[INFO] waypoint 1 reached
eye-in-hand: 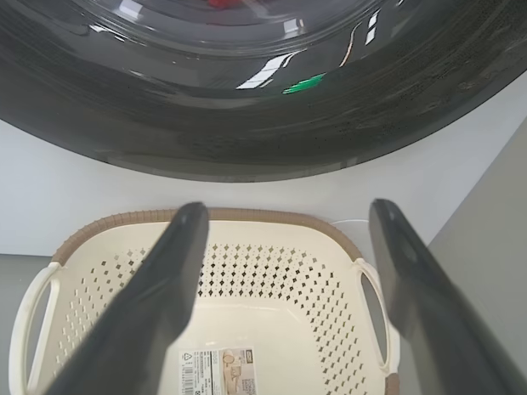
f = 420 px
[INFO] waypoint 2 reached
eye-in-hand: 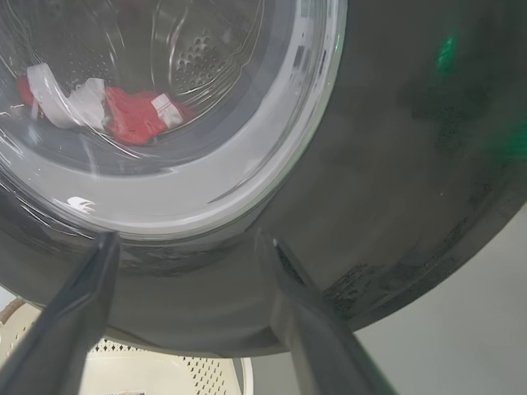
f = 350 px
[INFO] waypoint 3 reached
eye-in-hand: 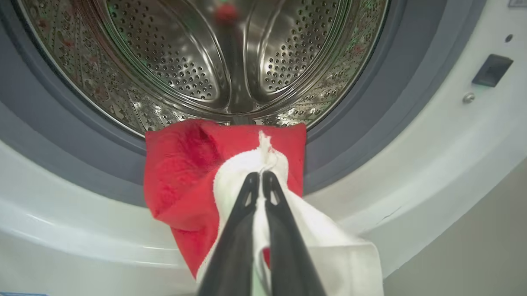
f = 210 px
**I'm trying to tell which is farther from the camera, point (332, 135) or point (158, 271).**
point (158, 271)

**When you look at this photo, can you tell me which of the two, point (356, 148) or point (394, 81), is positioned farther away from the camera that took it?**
point (356, 148)

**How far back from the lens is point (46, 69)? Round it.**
17cm

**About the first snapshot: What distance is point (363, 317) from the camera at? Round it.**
41cm

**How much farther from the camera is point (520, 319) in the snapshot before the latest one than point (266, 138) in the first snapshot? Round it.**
64cm

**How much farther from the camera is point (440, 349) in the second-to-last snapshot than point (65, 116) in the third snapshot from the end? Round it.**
48cm

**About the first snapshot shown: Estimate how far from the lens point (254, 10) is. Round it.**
33cm

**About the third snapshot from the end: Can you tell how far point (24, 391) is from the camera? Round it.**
31cm

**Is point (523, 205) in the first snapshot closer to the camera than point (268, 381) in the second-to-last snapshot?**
no

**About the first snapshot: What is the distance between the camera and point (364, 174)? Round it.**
41cm

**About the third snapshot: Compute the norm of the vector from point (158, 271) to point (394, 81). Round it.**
32cm

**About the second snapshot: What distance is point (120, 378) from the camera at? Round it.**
48cm

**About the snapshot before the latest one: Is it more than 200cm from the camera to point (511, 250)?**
no

